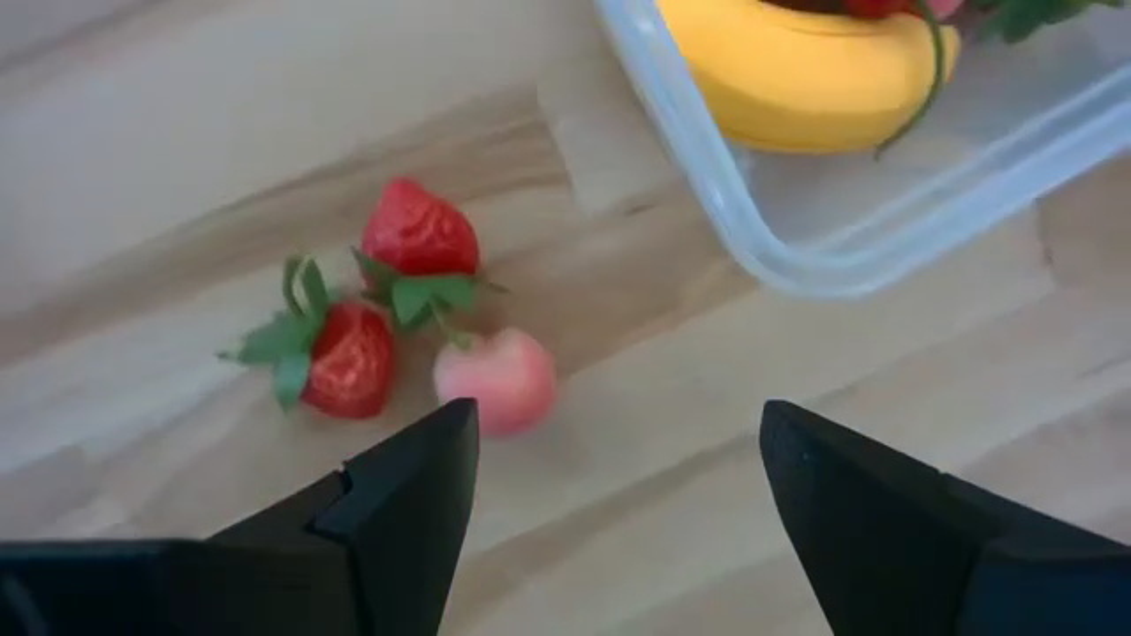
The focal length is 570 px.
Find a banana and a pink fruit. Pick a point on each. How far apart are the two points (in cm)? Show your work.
Banana: at (804, 73), depth ≈ 15.6 cm
Pink fruit: at (497, 378), depth ≈ 15.8 cm
Offset across the image ≈ 11.9 cm
Depth offset = 15.8 − 15.6 = 0.2 cm
Straight-line distance = √(offset across the image² + depth offset²) = √(11.9² + 0.2²) = 11.9 cm
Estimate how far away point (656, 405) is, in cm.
19.3
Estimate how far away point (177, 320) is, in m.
0.167
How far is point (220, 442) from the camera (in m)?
0.176
